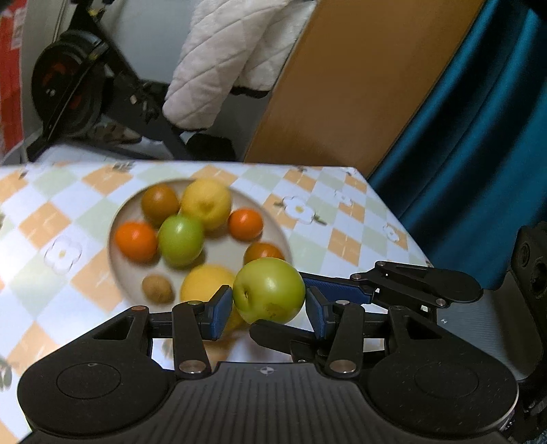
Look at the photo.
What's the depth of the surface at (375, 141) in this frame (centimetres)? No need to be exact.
56

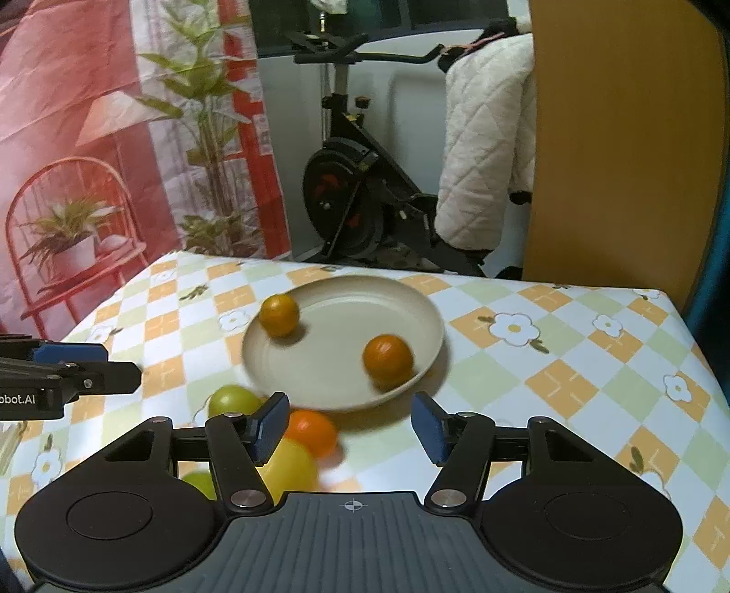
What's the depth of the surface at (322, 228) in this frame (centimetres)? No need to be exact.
146

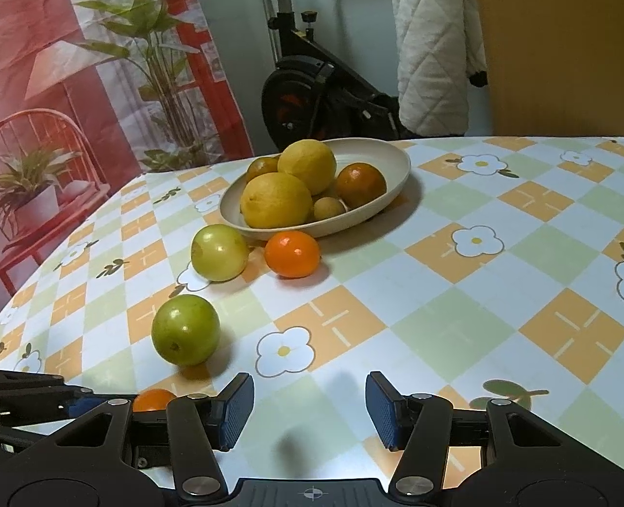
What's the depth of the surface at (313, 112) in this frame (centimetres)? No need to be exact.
125

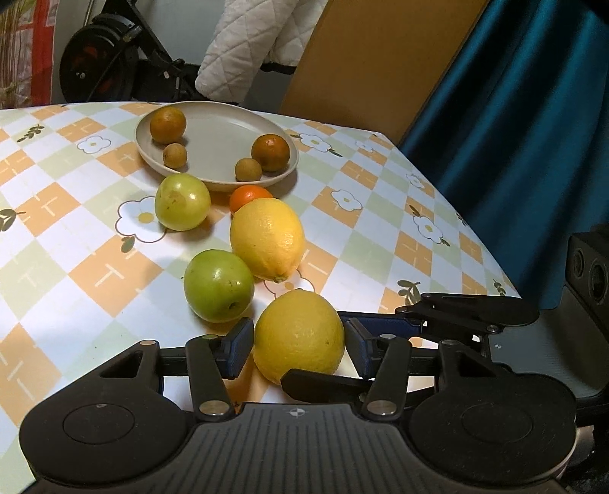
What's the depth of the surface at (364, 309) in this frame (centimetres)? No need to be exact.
25

